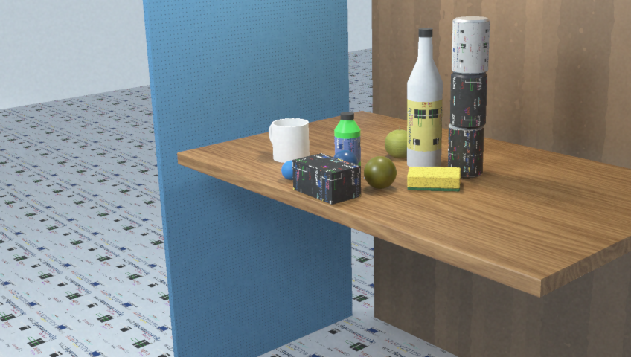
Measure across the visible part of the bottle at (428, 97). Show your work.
True size ≈ 7.3 cm
Edges: (408, 97), (442, 97)
Apparent size = 442 - 408 = 34 px
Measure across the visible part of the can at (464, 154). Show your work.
True size ≈ 10.5 cm
Edges: (464, 178), (466, 129)
Apparent size = sqrt((466 - 464)^2 + (178 - 129)^2) = 49 px
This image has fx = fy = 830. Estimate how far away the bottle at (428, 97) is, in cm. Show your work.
Depth = focal length * true size / apparent size = 830 * 7.3 / 34 = 178.2 cm
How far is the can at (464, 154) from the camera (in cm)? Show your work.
Depth = focal length * true size / apparent size = 830 * 10.5 / 49 = 177.9 cm
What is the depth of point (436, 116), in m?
1.799
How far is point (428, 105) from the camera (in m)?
1.786
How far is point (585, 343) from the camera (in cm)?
204.1
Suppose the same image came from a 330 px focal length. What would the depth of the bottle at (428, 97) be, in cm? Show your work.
Depth = focal length * true size / apparent size = 330 * 7.3 / 34 = 70.9 cm
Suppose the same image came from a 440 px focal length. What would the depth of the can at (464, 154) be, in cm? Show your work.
Depth = focal length * true size / apparent size = 440 * 10.5 / 49 = 94.3 cm
